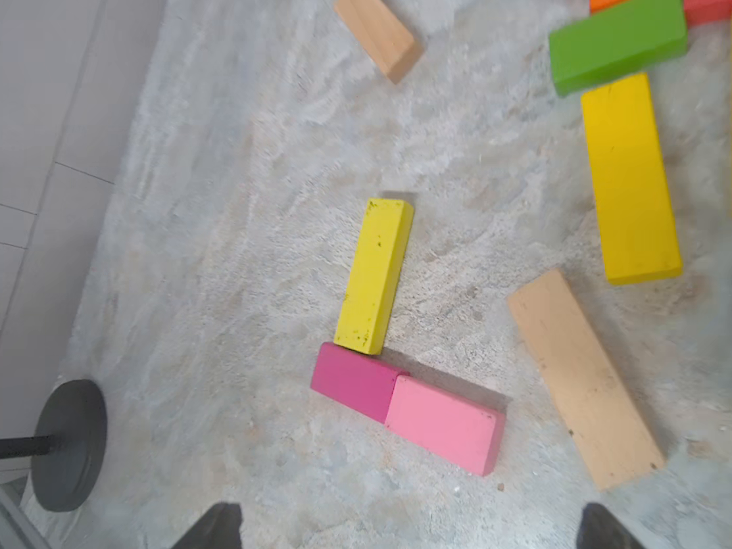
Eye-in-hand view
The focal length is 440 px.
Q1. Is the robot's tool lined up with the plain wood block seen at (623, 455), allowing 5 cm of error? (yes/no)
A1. No

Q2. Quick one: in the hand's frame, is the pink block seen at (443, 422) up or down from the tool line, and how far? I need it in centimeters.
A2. Down by 8.2 cm

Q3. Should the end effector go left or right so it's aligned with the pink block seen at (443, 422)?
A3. Right

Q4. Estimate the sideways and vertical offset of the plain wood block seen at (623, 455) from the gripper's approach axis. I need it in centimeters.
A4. Right by 9.1 cm, then down by 6.0 cm

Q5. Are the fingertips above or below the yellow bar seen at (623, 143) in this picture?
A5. Below

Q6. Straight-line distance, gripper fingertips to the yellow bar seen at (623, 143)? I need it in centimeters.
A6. Approximately 18.5 cm

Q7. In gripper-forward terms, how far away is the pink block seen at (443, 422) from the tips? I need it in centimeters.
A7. Approximately 11.0 cm

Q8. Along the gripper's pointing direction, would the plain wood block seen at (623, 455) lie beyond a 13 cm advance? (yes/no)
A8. No

